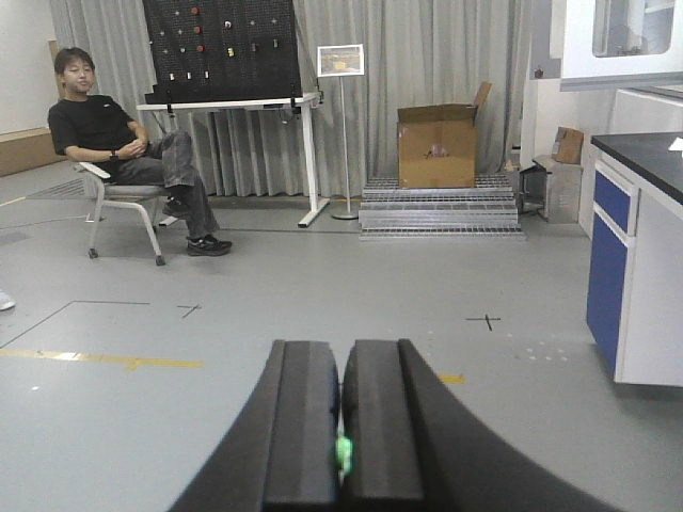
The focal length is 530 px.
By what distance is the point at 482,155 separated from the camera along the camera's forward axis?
12.908 feet

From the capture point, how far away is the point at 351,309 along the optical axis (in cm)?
233.9

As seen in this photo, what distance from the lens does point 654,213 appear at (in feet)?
4.581

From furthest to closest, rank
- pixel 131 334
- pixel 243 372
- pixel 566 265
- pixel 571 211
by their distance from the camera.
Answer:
1. pixel 571 211
2. pixel 566 265
3. pixel 131 334
4. pixel 243 372

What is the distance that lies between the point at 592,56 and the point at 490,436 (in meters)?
1.937

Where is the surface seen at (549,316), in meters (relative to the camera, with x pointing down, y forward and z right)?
(0.320, 2.182, 0.854)

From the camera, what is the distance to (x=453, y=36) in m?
3.740

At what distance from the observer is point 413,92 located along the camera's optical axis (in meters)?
3.919

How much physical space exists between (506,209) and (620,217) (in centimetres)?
176.5

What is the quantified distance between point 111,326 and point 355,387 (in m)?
2.468

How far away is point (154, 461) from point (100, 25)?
375.5 centimetres

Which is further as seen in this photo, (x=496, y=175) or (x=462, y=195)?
(x=496, y=175)

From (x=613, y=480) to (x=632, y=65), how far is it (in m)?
1.256

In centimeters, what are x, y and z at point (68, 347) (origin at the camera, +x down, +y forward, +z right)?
(44.3, 216.7, -111.2)

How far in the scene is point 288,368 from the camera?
10.5cm

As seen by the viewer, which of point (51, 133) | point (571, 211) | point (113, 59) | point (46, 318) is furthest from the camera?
point (113, 59)

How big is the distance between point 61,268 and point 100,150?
0.721m

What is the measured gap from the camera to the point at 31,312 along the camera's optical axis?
8.272 ft

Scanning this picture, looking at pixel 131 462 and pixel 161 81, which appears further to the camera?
pixel 161 81

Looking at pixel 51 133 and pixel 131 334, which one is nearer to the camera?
pixel 131 334

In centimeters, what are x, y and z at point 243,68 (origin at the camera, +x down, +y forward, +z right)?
(-108.1, 335.9, -61.9)

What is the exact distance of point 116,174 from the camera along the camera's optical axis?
10.012ft

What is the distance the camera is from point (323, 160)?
4148mm
